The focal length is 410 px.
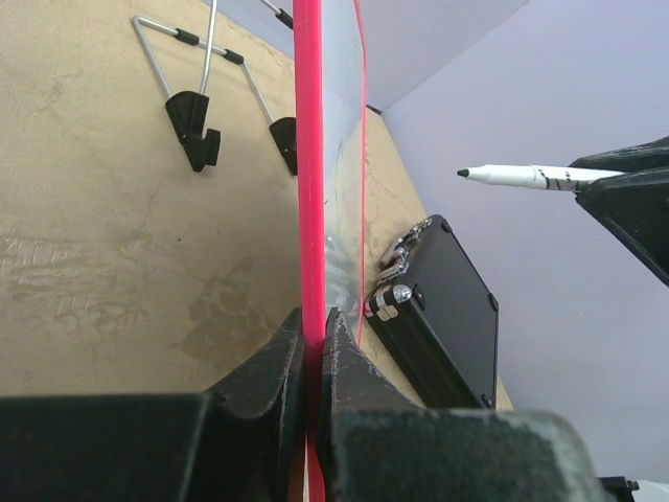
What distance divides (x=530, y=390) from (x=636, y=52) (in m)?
0.62

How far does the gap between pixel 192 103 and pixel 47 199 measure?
0.15 metres

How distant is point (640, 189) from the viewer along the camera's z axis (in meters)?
0.17

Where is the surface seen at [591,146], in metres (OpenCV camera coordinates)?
(0.445, -0.191, 0.719)

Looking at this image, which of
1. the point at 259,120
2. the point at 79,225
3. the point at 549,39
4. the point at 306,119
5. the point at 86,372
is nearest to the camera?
the point at 306,119

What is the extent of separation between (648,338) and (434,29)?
658 millimetres

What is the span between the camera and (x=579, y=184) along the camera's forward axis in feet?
0.57

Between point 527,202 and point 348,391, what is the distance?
785mm

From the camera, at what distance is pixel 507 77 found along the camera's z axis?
31.54 inches

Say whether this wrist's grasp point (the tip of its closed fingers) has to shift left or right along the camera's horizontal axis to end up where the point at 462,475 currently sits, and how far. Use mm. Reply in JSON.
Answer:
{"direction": "right", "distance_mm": 17}

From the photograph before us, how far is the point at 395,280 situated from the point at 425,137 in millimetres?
529

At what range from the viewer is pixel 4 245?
8.62 inches

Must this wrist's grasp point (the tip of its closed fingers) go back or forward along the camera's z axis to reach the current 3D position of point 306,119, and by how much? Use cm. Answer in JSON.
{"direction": "back", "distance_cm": 5.0}

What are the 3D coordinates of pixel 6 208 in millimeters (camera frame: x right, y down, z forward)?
(-189, -26, 228)

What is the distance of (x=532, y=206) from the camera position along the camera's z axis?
2.516ft

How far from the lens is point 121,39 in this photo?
363 mm

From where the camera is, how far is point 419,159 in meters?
0.90

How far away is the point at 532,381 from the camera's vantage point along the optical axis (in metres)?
0.76

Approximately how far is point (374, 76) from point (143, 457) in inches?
34.78

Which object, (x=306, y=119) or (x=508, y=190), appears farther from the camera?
(x=508, y=190)

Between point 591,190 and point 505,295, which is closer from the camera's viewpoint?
point 591,190

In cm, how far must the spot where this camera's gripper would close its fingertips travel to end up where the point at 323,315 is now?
3.6

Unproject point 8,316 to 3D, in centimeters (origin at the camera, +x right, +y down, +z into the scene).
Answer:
(-17.0, 3.2, 20.7)

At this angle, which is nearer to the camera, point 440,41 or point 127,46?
point 127,46

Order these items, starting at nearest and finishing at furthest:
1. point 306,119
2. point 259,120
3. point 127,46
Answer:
point 306,119, point 127,46, point 259,120

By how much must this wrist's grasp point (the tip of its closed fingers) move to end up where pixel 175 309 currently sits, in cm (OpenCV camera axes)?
(-10.8, 1.4, 13.5)

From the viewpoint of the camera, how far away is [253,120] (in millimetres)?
475
